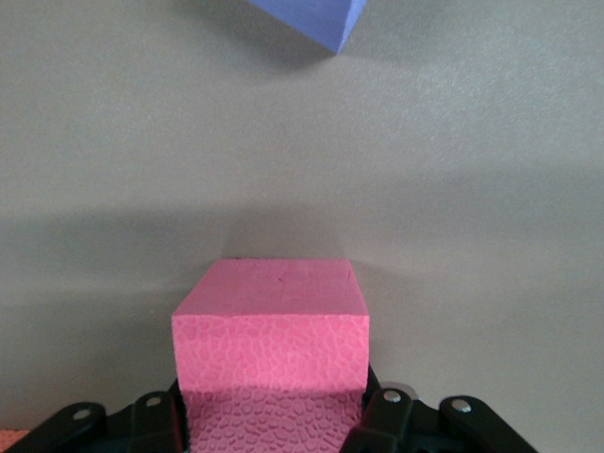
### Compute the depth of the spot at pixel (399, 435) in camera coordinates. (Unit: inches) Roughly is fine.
4

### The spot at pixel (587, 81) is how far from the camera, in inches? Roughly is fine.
6

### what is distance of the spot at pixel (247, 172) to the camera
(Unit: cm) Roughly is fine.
16

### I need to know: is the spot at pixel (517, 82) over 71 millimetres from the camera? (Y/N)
Y

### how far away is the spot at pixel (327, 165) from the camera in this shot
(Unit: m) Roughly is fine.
0.16

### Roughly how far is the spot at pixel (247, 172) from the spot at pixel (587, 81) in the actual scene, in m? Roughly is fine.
0.15

